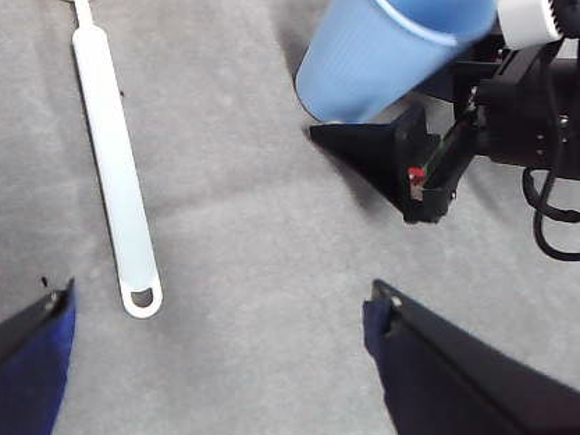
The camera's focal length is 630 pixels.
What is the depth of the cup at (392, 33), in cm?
33.4
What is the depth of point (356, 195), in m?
0.386
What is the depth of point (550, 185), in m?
0.319
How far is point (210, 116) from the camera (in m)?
0.379
